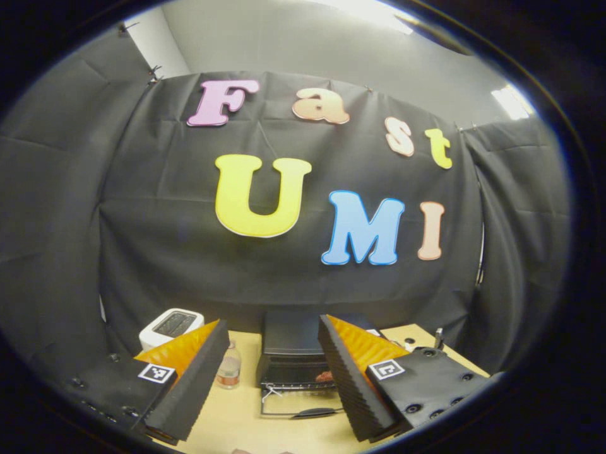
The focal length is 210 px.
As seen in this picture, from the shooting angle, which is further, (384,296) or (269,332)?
(384,296)

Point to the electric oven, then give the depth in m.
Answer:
(293, 352), 0.372 m

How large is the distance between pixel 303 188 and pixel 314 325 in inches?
21.09

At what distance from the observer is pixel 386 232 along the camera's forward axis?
2.665 feet

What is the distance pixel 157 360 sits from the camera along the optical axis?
6.0cm

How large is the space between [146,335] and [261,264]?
475 millimetres

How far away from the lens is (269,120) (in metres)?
0.717

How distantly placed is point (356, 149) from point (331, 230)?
40.7 centimetres

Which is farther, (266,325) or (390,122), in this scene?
(390,122)

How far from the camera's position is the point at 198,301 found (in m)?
0.654

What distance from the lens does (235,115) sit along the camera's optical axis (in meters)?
0.689

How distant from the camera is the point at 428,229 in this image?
867 mm

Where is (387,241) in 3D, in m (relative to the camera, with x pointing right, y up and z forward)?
(0.365, -0.065, 0.814)

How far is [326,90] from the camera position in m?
0.759

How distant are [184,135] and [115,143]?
0.355 meters

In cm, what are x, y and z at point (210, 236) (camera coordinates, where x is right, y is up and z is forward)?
(-32.8, -3.6, 66.6)

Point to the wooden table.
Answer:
[243, 429]

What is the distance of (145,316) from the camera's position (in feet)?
1.995

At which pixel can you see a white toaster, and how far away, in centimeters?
(171, 326), 39.6 centimeters

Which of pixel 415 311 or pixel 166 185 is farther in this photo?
pixel 415 311
